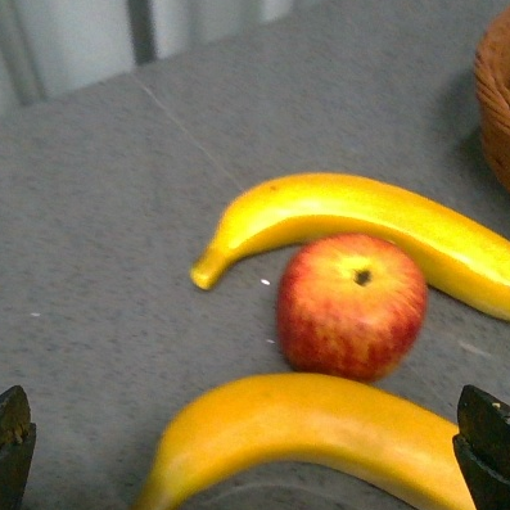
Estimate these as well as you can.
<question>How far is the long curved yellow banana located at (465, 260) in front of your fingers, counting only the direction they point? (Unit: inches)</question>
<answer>6.2 in</answer>
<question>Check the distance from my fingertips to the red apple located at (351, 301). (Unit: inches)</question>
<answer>5.3 in</answer>
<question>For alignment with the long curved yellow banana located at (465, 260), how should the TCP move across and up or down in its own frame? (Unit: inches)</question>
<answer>right: 5.4 in; down: 2.0 in</answer>
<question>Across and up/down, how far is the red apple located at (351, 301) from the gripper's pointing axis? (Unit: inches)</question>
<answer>right: 2.4 in; down: 1.8 in</answer>
